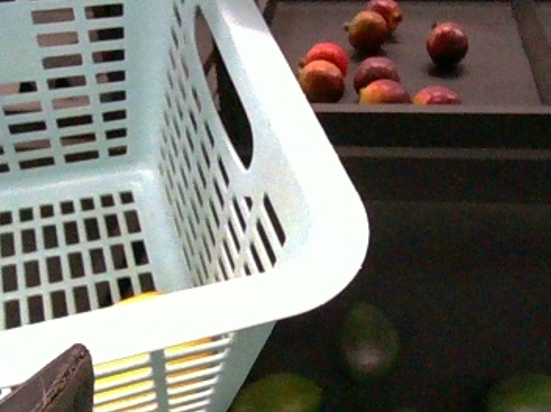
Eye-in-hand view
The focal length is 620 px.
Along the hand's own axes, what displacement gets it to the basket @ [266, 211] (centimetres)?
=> 2.1 cm left, then 5.0 cm down, then 14.7 cm forward
